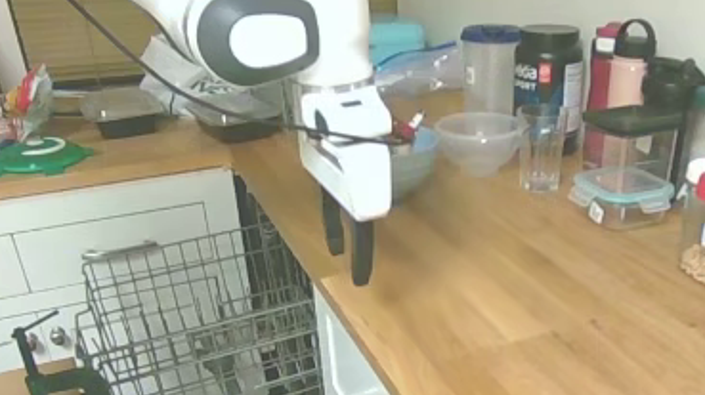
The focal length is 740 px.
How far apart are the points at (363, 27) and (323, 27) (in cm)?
4.5
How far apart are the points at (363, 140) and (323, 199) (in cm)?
16.4
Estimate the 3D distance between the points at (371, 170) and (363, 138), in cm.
3.3
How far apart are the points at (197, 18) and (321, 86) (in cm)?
12.9
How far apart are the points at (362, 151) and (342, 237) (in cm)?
19.8
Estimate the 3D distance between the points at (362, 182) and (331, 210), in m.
0.161
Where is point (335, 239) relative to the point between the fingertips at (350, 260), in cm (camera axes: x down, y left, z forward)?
-2.7, 2.2, 2.4
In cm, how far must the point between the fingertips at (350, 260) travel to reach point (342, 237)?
4.3
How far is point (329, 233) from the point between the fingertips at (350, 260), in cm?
4.6
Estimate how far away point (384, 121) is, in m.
0.727
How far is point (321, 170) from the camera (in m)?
0.824
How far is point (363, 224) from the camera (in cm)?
79.5
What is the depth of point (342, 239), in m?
0.904
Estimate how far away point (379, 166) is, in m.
0.733
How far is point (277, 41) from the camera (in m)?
0.671
